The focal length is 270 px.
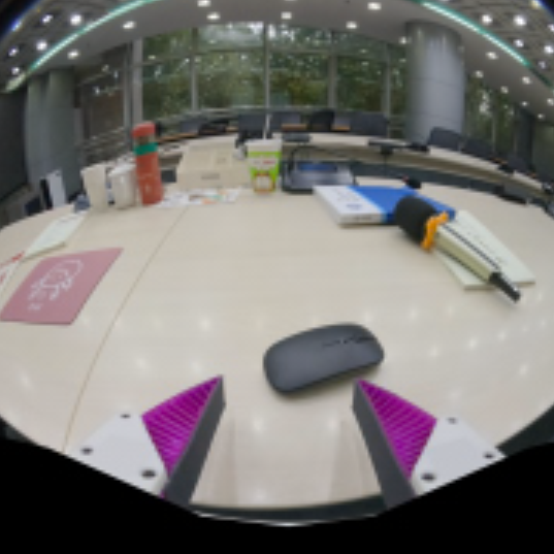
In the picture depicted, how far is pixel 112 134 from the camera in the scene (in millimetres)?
3996

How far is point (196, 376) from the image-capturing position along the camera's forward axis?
0.762ft

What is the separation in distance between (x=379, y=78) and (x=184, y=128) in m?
4.03

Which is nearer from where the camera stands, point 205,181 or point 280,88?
point 205,181

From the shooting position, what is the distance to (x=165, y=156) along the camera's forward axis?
1.63 metres

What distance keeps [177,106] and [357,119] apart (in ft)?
11.22

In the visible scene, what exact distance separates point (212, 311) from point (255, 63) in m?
5.43

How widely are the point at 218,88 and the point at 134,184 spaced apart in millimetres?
4806

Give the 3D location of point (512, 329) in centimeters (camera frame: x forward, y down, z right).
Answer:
(24.9, 6.9, 31.0)

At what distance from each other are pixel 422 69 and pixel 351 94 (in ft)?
6.43

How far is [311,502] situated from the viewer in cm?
13.5

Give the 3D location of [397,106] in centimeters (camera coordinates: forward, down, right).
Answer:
(453.8, -369.0, 254.7)

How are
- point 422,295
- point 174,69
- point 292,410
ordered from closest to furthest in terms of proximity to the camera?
1. point 292,410
2. point 422,295
3. point 174,69

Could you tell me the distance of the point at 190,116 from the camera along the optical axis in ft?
14.05

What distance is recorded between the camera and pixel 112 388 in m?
0.21

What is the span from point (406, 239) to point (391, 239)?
3.3cm

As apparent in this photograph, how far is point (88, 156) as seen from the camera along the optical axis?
160.44 inches

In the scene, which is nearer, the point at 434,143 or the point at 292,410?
the point at 292,410

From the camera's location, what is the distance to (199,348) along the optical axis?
261 millimetres

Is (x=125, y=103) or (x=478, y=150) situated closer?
(x=478, y=150)

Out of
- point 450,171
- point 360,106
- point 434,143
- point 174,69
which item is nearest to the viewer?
point 450,171

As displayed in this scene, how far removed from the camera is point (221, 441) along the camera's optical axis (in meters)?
0.18

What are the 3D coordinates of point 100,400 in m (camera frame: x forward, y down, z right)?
(0.197, 0.117, -0.171)
